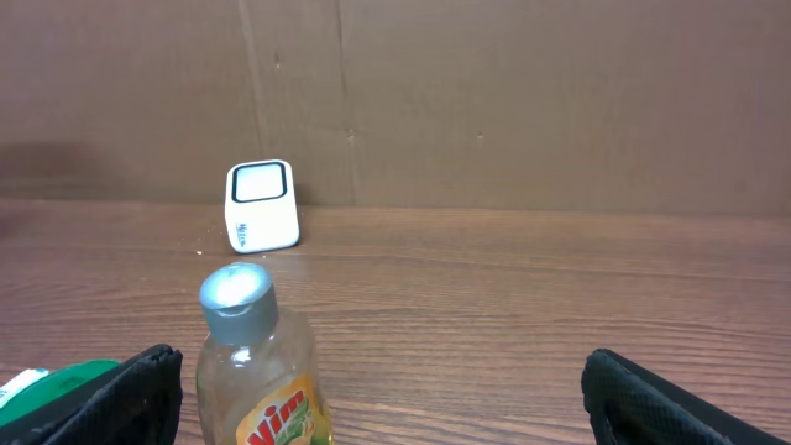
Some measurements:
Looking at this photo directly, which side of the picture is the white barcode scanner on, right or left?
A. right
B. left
B

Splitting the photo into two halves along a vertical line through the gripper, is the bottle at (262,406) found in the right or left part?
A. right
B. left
B

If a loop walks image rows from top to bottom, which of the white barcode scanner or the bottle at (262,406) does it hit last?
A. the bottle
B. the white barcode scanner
A

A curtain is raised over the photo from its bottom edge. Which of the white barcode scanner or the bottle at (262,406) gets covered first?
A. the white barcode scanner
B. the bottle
B

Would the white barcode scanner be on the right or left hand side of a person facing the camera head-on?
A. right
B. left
A

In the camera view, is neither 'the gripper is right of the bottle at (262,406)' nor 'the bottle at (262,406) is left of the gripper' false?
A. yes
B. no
A

